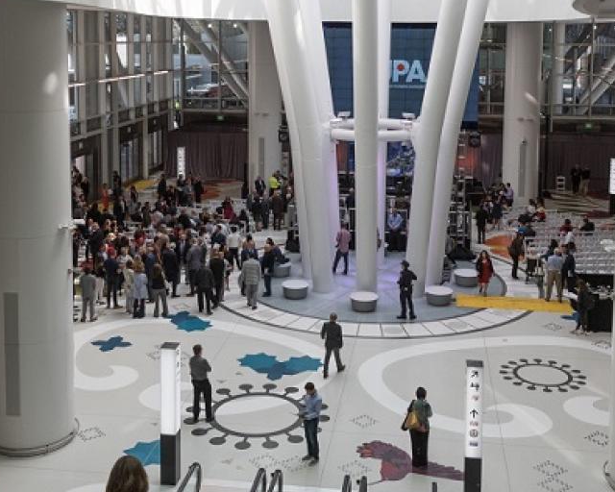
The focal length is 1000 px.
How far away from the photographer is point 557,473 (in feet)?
45.2

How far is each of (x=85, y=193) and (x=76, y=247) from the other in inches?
270

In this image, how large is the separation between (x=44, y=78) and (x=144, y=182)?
2958 centimetres

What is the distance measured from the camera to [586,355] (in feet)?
63.4

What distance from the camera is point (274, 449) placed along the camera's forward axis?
14568mm

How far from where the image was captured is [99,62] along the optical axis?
36376 millimetres

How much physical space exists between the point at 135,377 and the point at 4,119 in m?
5.99

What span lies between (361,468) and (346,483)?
118 inches

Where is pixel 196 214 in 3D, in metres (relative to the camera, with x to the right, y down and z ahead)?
(-3.75, -1.06, 33.73)

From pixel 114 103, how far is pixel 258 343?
69.3ft

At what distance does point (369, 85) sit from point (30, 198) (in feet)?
29.9

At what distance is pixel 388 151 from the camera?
112ft

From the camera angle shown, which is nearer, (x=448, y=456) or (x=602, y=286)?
(x=448, y=456)

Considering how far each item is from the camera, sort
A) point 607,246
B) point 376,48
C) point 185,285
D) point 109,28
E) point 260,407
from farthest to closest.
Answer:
1. point 109,28
2. point 185,285
3. point 376,48
4. point 260,407
5. point 607,246

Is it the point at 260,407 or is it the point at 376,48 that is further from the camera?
the point at 376,48

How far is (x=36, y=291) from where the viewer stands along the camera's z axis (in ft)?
45.5

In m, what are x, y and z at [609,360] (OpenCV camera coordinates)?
(5.74, 2.18, 18.95)

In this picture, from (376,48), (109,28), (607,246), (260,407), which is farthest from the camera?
(109,28)

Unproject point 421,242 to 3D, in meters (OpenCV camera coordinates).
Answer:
(2.67, -0.08, 23.41)

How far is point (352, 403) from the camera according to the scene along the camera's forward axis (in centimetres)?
1654

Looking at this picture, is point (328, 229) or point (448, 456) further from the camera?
point (328, 229)

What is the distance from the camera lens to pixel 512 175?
3830cm

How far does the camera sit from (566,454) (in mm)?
14455
